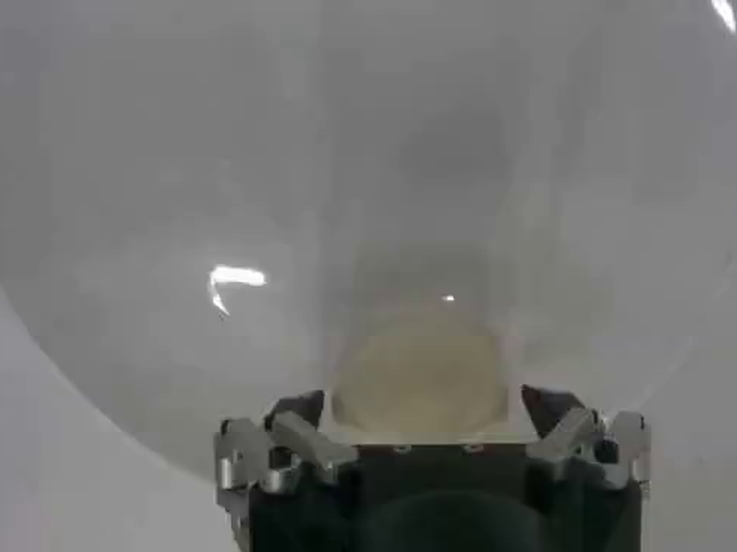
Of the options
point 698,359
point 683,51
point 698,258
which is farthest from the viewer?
point 698,359

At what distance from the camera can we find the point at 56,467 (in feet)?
0.789

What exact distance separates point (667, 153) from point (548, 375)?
0.117 m

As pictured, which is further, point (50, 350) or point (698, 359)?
point (698, 359)

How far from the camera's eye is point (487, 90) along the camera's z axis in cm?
19.9

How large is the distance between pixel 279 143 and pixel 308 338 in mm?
85

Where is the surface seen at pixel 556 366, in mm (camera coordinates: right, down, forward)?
(94, 45, 238)

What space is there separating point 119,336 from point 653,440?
281 millimetres

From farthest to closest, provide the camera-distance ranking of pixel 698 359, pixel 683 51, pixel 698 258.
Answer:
pixel 698 359 > pixel 698 258 > pixel 683 51

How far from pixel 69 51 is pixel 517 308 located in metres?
0.204

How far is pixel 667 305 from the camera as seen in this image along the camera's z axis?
8.86 inches

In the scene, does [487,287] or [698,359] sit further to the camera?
[698,359]

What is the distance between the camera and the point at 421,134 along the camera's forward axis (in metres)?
0.203

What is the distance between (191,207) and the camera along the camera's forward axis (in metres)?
0.204

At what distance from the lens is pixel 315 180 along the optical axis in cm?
20.5

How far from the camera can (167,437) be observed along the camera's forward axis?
0.224 metres

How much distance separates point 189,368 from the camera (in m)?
0.222

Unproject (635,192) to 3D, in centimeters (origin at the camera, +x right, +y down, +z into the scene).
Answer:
(12.1, -3.8, 21.3)

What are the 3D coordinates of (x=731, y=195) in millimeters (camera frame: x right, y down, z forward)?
(165, -37, 210)

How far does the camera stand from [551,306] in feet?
0.746

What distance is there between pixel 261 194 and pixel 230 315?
5.5 cm

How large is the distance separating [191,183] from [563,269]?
0.166 m

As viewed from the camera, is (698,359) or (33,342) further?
(698,359)
